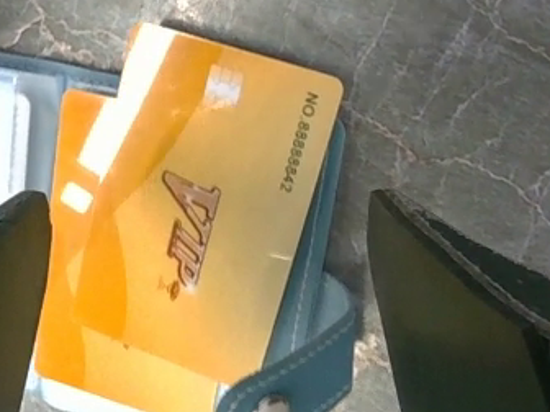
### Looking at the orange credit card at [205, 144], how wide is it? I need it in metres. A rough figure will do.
0.06

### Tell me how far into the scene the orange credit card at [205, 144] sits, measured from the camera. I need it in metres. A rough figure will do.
0.17

